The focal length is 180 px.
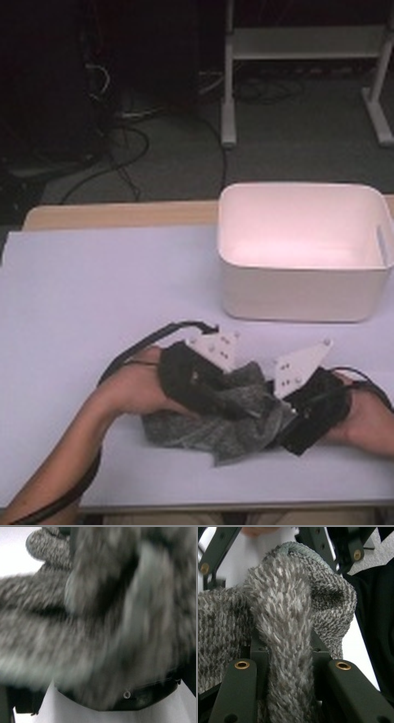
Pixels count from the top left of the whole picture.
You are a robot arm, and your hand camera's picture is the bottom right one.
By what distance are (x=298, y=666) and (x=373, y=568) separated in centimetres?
41.2

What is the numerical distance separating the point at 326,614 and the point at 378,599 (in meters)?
0.239

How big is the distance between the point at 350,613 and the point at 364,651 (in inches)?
3.87

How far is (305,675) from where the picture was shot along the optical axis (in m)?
0.071

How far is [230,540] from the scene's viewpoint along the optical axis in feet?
0.370

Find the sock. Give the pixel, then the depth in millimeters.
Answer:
[284,600], 75 millimeters

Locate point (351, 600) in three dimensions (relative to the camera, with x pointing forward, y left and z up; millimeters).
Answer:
(103, -30, 14)

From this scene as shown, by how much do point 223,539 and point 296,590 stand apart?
0.073 meters

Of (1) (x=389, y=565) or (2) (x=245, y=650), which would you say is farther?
(1) (x=389, y=565)

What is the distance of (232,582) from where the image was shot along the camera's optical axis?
0.177m

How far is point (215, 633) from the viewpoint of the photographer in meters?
0.089

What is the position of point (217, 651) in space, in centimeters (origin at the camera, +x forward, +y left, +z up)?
(9.1, 4.3, -1.5)

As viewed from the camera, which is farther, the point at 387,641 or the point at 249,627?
the point at 387,641

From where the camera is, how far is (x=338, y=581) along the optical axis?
102 mm

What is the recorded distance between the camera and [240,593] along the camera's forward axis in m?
0.092

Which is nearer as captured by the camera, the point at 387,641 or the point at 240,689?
the point at 240,689

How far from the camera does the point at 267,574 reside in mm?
79

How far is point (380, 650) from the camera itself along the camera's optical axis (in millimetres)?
262
